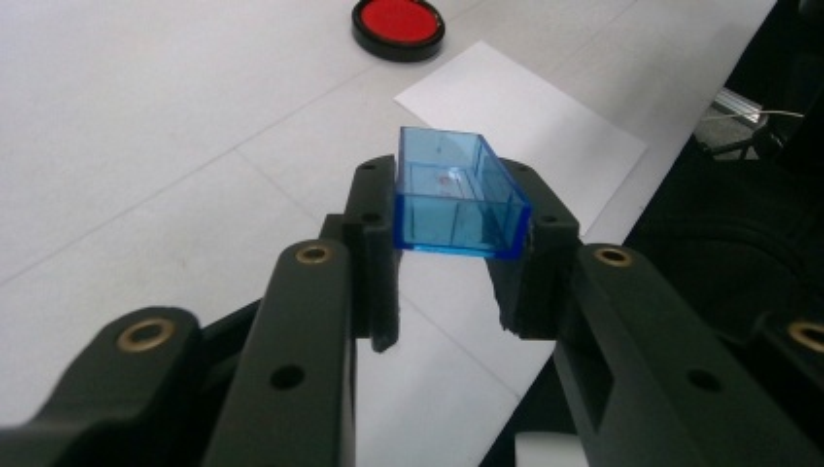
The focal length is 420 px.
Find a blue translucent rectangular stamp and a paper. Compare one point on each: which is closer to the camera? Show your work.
Blue translucent rectangular stamp: pixel (471, 209), depth: about 8.6 cm
Paper: pixel (482, 96), depth: about 29.6 cm
Compare the depths: 8.6 < 29.6
Closer to the camera: blue translucent rectangular stamp
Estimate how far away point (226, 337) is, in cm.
7.0
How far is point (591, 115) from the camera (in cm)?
30.4
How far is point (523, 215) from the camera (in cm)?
8.4
